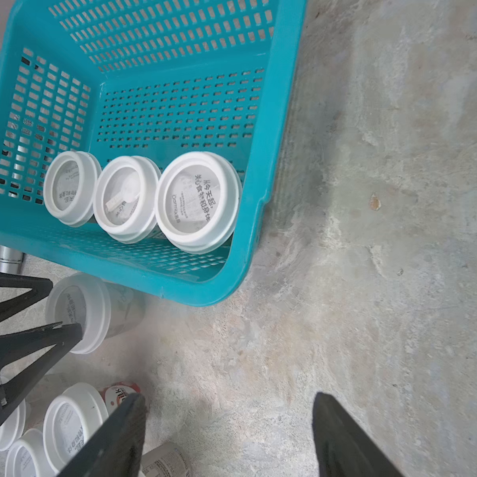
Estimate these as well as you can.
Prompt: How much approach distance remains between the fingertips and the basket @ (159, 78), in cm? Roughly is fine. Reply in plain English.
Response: The approach-axis offset between the TCP and the basket @ (159, 78) is 33 cm.

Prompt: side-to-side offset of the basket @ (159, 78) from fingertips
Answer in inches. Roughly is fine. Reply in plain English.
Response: Relative to the jaws, the side-to-side position of the basket @ (159, 78) is 4 in to the left.

